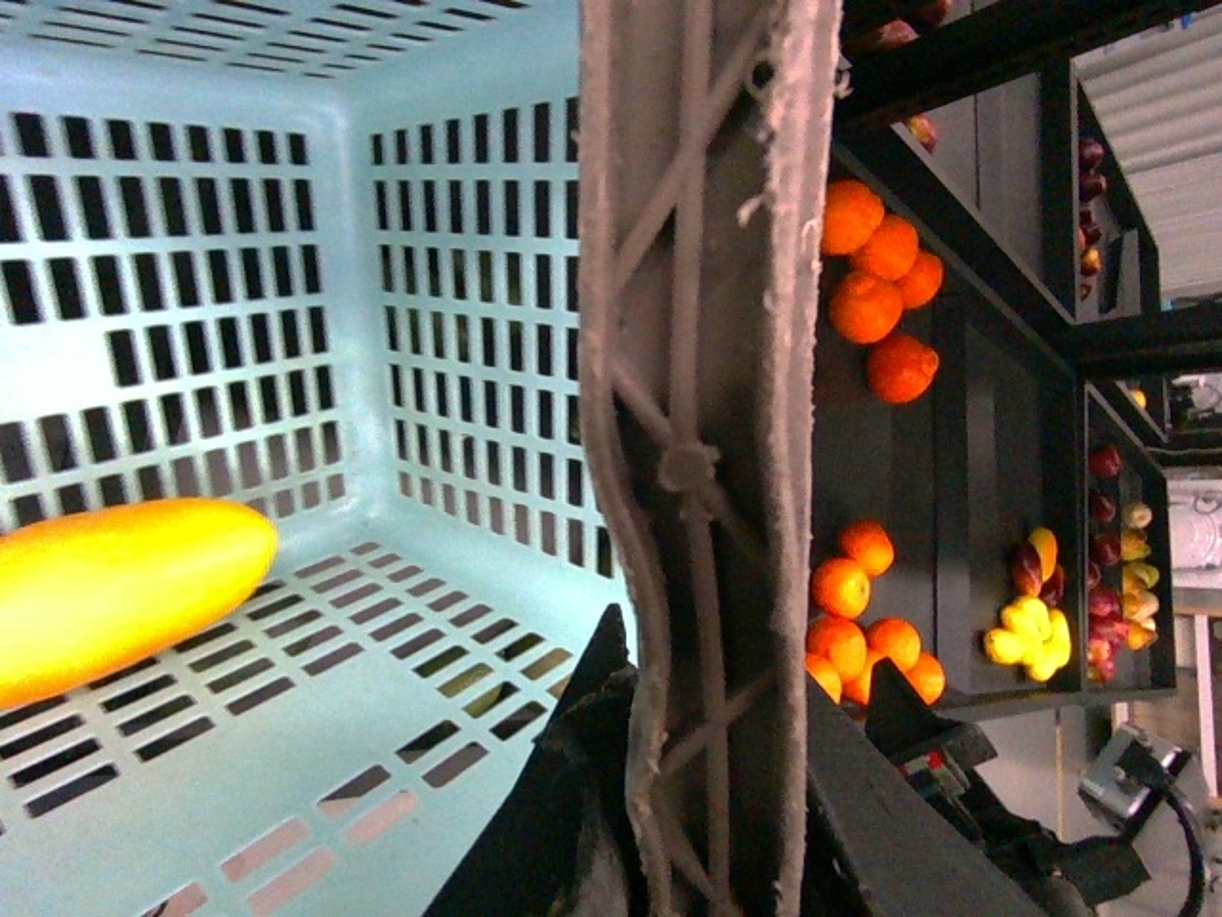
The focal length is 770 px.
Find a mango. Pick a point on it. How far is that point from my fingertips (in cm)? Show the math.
Where the fingertips would meet: pixel (676, 629), depth ≈ 10.2 cm
Mango: pixel (115, 595), depth ≈ 24.6 cm
Forward = object depth - fingertip depth = 24.6 - 10.2 = 14.4 cm
Right of the fingertips ≈ -17.0 cm
Down from the fingertips ≈ 2.0 cm
Distance = √(forward² + right² + down²) = √(14.4² + (-17.0)² + 2.0²) = 22.4 cm
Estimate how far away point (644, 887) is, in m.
0.064
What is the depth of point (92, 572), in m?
0.243
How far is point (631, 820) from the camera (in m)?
0.066
